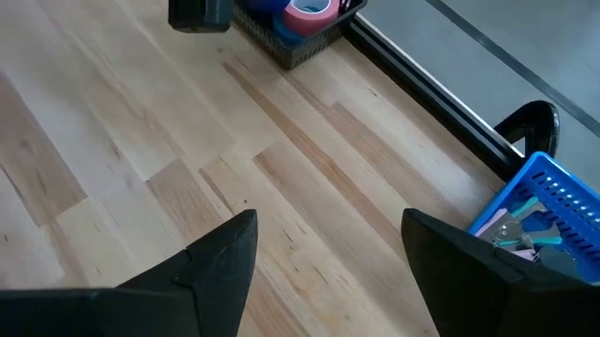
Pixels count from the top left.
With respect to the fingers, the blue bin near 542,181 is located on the right.
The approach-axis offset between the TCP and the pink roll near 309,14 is 9.7 inches.
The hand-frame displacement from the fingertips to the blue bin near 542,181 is 8.0 inches right, 2.0 inches down and 6.1 inches forward.
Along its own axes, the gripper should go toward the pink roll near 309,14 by 0.3 inches left and 3.7 inches up.
